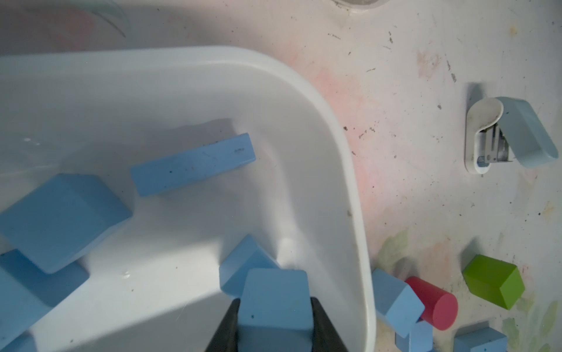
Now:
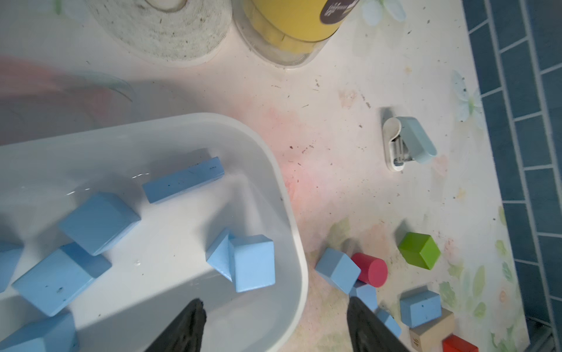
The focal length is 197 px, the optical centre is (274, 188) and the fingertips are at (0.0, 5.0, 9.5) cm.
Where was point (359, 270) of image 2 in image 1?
[423, 306]
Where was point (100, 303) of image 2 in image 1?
[72, 326]
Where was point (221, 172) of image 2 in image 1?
[251, 158]
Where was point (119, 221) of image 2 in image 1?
[93, 222]
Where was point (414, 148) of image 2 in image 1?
[521, 145]
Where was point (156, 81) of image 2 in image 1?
[162, 9]
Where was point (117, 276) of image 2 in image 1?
[96, 293]
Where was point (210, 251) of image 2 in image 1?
[225, 267]
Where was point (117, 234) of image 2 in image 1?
[87, 244]
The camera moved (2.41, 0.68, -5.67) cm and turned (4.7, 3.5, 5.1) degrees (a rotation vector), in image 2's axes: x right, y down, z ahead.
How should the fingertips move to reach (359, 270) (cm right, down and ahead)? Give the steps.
In image 1: (423, 306)
Lens distortion: small
With the camera's turn undone = (423, 306) rotated by (-4.7, -3.5, -5.1) degrees = (422, 309)
Parallax in x = 422 − 359 = 63 px
Pixels from centre = 422 − 274 = 148 px
Depth = (focal length × move right − pixels from centre × move ahead) / parallax = (197 × 2.41 − 148 × (-5.67)) / 63 = (474.77 − (-839.16)) / 63 = 1313.93 / 63 = 20.9 cm
Right of the camera ≈ 9.0 cm
Down from the camera ≈ 8.1 cm
Offset = (right, down, depth) − fingertips = (9.0, 8.1, 20.9) − (0.0, 5.0, 9.5) = (9.0, 3.1, 11.4) cm
Between the fingers? no
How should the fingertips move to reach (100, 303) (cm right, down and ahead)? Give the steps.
In image 1: (72, 326)
Lens distortion: small
With the camera's turn undone = (72, 326) rotated by (-4.7, -3.5, -5.1) degrees = (46, 384)
Parallax in y = 384 − 303 = 81 px
Pixels from centre = 384 − 188 = 196 px
Depth = (focal length × move down − pixels from centre × move ahead) / parallax = (197 × 0.68 − 196 × (-5.67)) / 81 = (133.96 − (-1111.32)) / 81 = 1245.28 / 81 = 15.4 cm
Right of the camera ≈ -13.7 cm
Down from the camera ≈ 8.4 cm
Offset = (right, down, depth) − fingertips = (-13.7, 8.4, 15.4) − (0.0, 5.0, 9.5) = (-13.7, 3.4, 5.9) cm
Between the fingers? no
